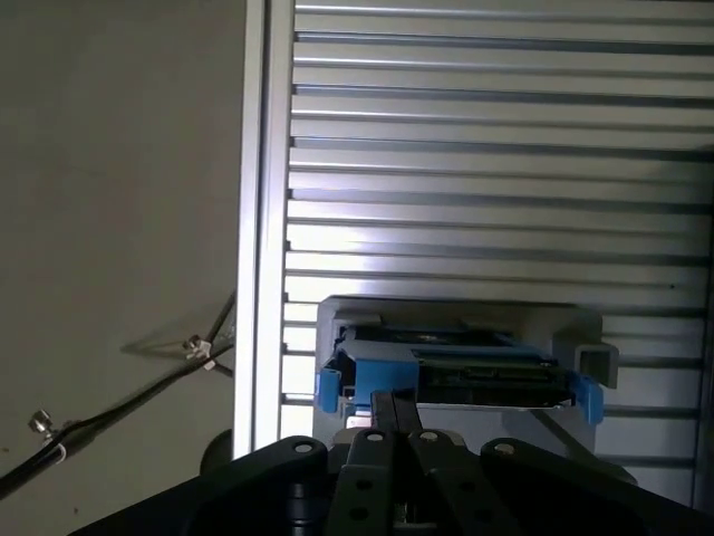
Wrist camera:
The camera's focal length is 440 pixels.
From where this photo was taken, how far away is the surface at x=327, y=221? 346 mm
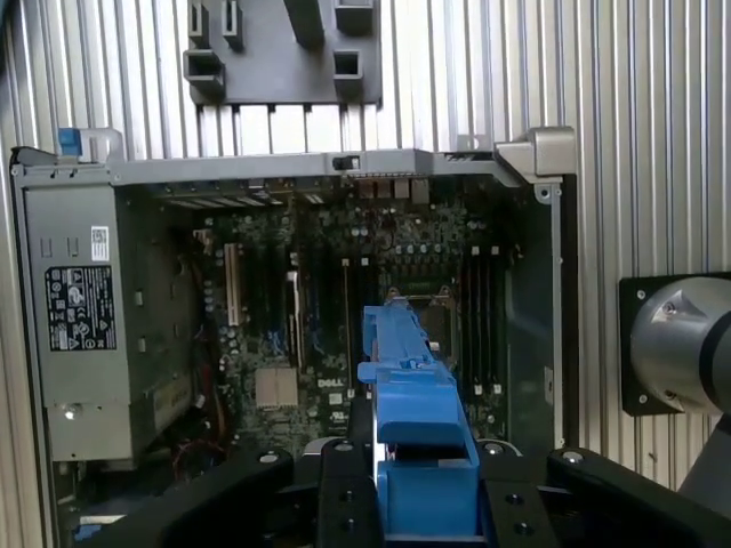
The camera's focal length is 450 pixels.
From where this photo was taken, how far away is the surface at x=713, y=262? 508 mm
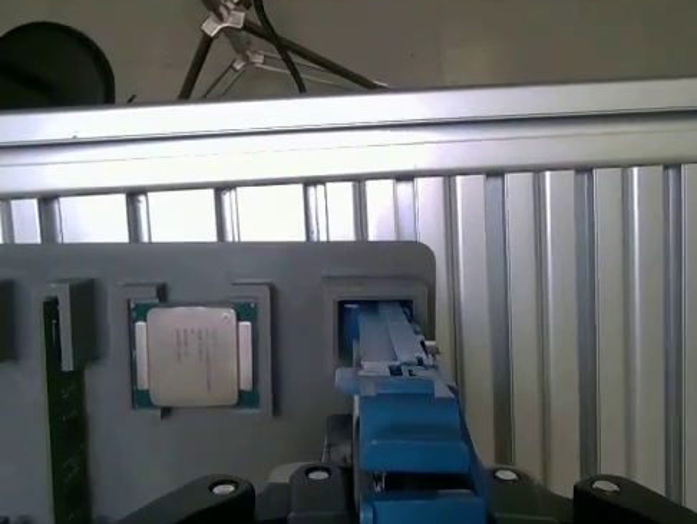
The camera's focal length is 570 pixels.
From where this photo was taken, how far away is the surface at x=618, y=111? 254 mm
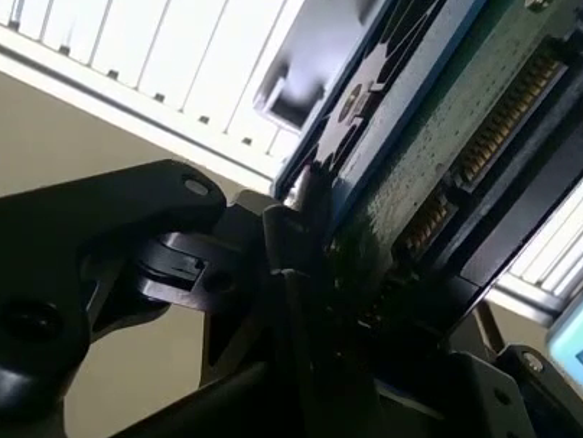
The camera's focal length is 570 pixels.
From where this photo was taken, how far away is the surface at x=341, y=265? 124 mm
